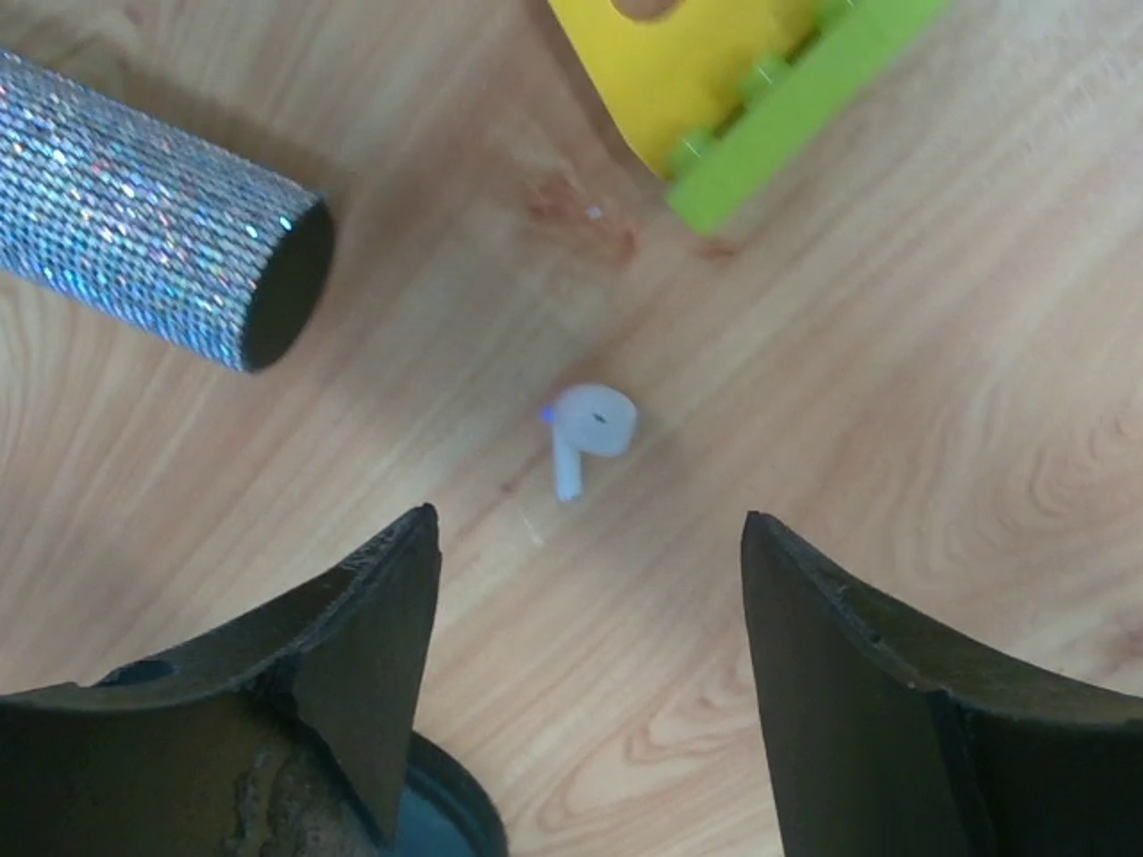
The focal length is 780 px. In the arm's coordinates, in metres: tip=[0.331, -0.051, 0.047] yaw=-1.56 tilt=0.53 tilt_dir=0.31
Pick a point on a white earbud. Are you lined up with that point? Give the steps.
White earbud: pixel (593, 415)
Going straight down, the gripper lands at: (619, 450)
Offset right in the image ≈ -0.004 m
Offset up in the image ≈ 0.012 m
Image right, in the arm's axes = (cos(yaw), sin(yaw)) = (cos(-1.56), sin(-1.56)) = (0.011, -1.000)
Image up, in the arm's axes = (-sin(yaw), cos(yaw)) = (1.000, 0.011)
Move = offset right × image right + offset up × image up = -0.004 × (0.011, -1.000) + 0.012 × (1.000, 0.011) = (0.012, 0.004) m
Target = tip + move = (0.331, -0.051) + (0.012, 0.004) = (0.343, -0.047) m
Length of the move = √(0.012² + 0.004²) = 0.013 m
Lined up (within 0.02 m)? 0.013 < 0.02, so yes
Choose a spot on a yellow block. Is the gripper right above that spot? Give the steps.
Yellow block: pixel (667, 63)
Going straight down, the gripper lands at: (619, 450)
Offset right in the image ≈ 0.010 m
Offset up in the image ≈ 0.082 m
Image right, in the arm's axes = (cos(yaw), sin(yaw)) = (cos(-1.56), sin(-1.56)) = (0.011, -1.000)
Image up, in the arm's axes = (-sin(yaw), cos(yaw)) = (1.000, 0.011)
Move = offset right × image right + offset up × image up = 0.010 × (0.011, -1.000) + 0.082 × (1.000, 0.011) = (0.082, -0.009) m
Target = tip + move = (0.331, -0.051) + (0.082, -0.009) = (0.413, -0.060) m
Length of the move = √(0.082² + (-0.009)²) = 0.082 m
Lined up (within 0.02 m)? 0.082 ≥ 0.02, so no
